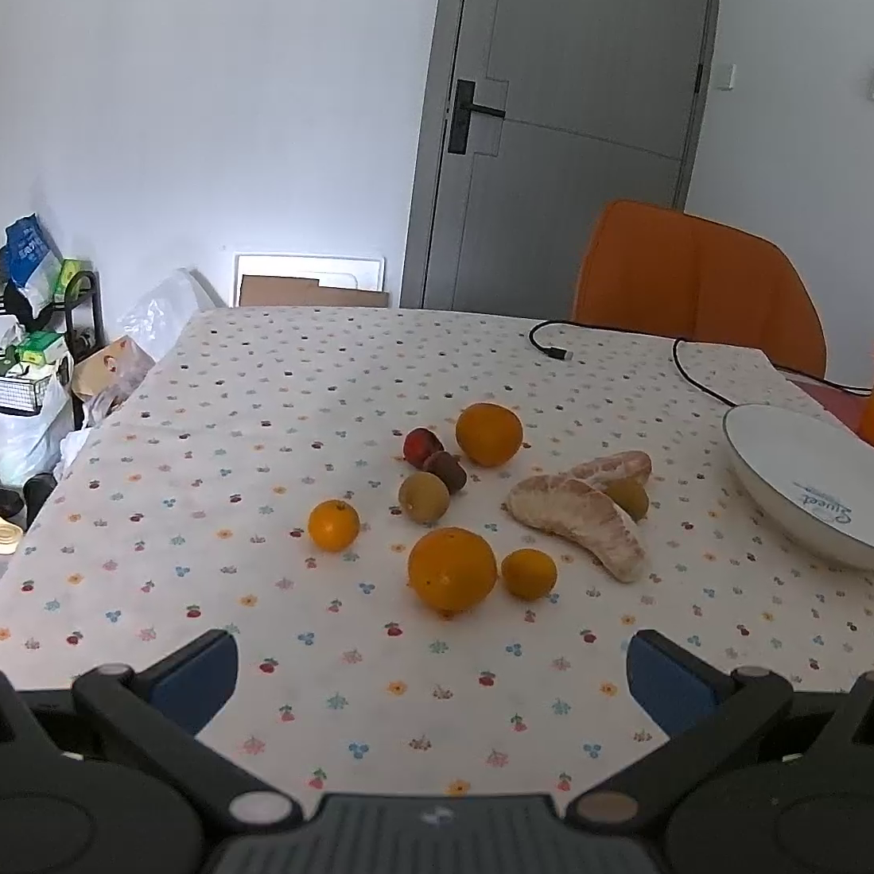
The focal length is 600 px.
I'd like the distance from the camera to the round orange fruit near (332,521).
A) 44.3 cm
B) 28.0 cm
B
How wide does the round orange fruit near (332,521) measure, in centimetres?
2.5 cm
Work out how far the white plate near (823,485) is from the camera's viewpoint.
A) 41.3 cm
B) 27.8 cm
A
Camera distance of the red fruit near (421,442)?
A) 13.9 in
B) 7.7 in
A
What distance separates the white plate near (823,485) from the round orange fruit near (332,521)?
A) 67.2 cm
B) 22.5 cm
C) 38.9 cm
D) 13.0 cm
C
